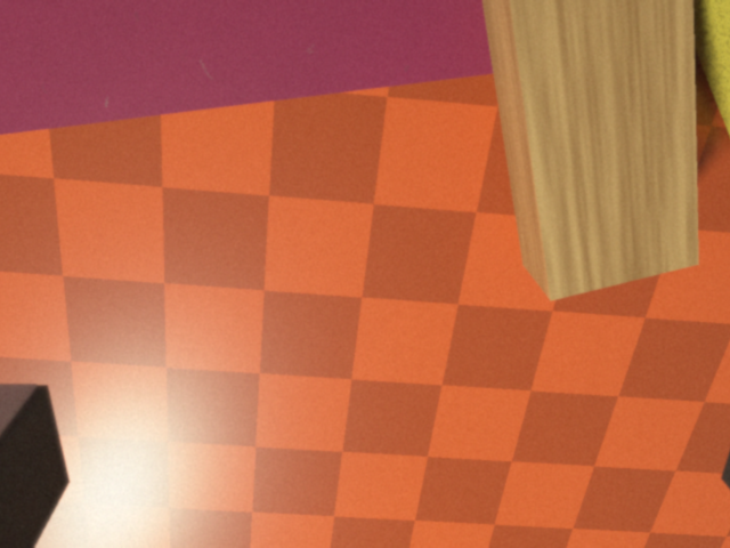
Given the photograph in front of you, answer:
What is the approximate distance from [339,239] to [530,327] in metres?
0.08

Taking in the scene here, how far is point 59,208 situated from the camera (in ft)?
0.67

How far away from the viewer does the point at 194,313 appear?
22.5 cm

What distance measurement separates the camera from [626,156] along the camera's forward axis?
18.3 centimetres

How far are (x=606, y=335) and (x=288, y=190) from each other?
13.3cm

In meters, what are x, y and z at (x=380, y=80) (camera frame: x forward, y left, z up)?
(0.196, -0.005, 0.061)

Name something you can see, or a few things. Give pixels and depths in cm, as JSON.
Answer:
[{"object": "block", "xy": [598, 137], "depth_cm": 18.0}]

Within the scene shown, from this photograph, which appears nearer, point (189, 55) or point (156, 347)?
point (189, 55)

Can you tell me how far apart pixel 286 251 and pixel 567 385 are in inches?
4.90

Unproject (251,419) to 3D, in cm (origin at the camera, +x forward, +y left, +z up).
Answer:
(24.6, 4.6, -5.9)

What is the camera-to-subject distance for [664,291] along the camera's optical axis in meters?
0.24

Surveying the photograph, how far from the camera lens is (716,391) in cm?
25.7

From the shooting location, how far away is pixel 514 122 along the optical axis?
188 mm

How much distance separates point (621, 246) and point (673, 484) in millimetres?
141

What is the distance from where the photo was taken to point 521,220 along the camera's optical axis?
211 mm

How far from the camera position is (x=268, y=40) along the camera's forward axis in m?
0.19

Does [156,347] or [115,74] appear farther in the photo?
[156,347]
